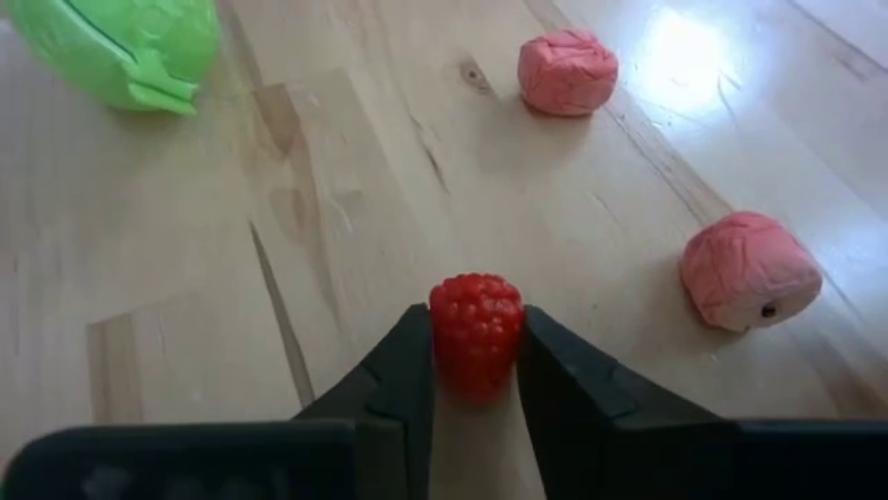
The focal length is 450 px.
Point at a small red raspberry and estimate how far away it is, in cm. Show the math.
Pixel: (476, 322)
Endpoints: (472, 272), (487, 405)
Size in pixels = √((487 - 472)² + (405 - 272)²) = 134 px
Real size ≈ 3.0 cm
Distance = focal length × real size / size in pixels = 450 × 3.0 / 134 = 10.1 cm
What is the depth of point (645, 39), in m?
0.17
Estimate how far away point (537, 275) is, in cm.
12.4
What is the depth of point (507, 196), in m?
0.14
